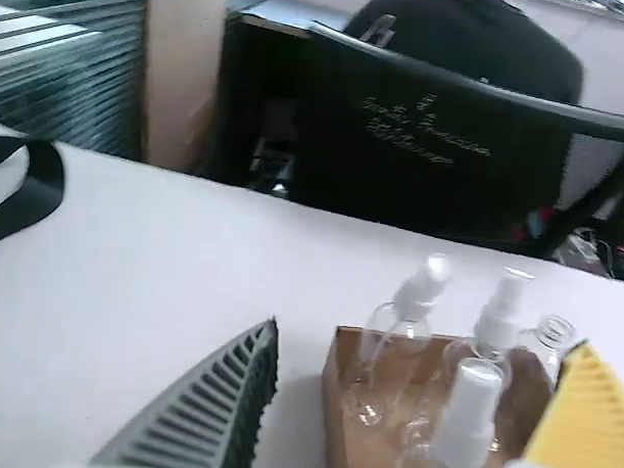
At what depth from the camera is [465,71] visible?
2.624ft

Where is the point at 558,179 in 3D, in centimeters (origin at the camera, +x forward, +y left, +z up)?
(63.8, -34.1, 7.6)

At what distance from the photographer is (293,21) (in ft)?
6.01

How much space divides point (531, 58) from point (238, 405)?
0.86 meters

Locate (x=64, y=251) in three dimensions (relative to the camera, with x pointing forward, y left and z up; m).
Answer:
(0.439, 0.234, -0.017)

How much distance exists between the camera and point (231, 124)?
1.96m

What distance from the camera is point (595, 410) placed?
9.3 cm

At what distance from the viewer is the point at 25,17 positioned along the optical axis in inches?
31.59

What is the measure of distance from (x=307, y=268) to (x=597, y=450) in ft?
1.34

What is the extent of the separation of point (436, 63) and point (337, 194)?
294 mm

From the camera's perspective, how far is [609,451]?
0.278 feet

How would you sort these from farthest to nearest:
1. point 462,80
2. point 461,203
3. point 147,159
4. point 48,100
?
point 147,159 → point 48,100 → point 461,203 → point 462,80

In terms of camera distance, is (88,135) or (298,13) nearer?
(88,135)

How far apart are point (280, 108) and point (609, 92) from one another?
1.76 metres

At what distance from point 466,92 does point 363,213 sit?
28.0 cm

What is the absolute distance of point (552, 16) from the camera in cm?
228.5

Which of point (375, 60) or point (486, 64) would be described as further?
point (486, 64)

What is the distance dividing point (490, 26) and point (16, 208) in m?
0.76

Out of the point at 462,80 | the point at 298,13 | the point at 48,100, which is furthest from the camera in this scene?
the point at 298,13

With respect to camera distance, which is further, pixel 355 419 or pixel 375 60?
pixel 375 60

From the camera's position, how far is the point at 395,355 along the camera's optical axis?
0.944ft

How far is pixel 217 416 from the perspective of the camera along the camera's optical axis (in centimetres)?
8.8

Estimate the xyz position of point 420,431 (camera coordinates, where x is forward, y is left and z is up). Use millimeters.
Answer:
(336, -79, -143)
